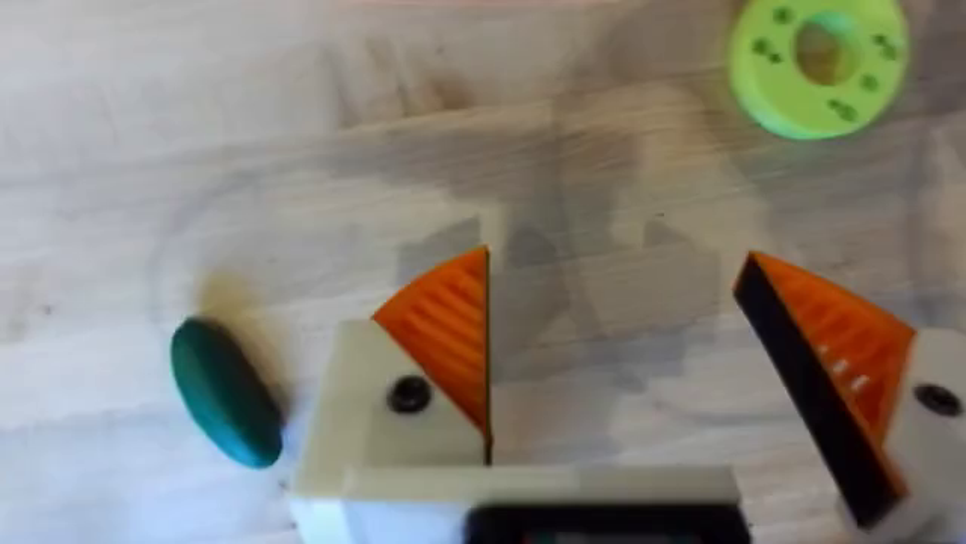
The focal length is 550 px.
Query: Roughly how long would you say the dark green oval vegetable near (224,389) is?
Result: 89 mm
